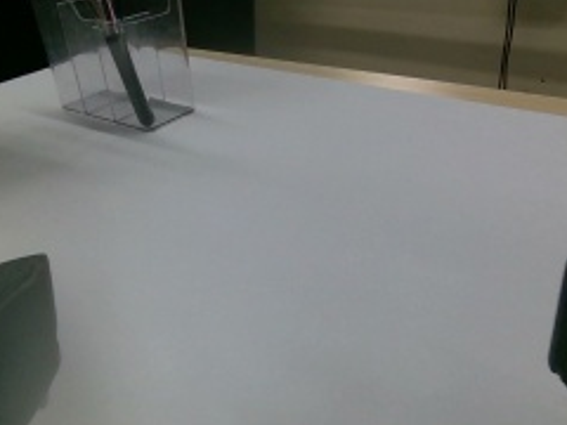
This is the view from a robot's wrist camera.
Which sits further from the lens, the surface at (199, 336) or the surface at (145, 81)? the surface at (145, 81)
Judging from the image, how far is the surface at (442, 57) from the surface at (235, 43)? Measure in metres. about 0.58 meters
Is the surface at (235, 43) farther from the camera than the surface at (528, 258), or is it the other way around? the surface at (235, 43)
